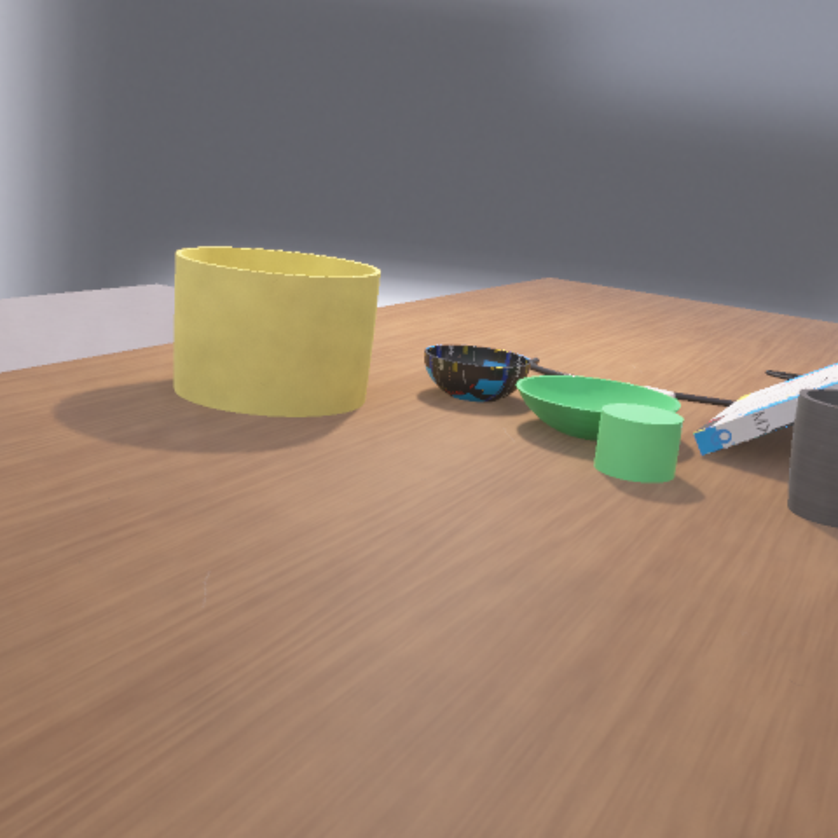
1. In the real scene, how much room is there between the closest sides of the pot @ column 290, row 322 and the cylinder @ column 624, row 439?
178 mm
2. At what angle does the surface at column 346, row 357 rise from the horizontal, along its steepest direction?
88 degrees
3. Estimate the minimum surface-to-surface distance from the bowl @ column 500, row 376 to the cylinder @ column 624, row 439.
131 mm
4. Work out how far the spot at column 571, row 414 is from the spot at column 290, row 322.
196 mm
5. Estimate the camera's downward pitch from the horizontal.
14 degrees
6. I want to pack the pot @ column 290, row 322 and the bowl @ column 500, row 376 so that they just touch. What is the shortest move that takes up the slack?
49 mm
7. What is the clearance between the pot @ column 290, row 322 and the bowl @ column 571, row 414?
107 mm
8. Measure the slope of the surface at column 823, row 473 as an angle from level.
85 degrees
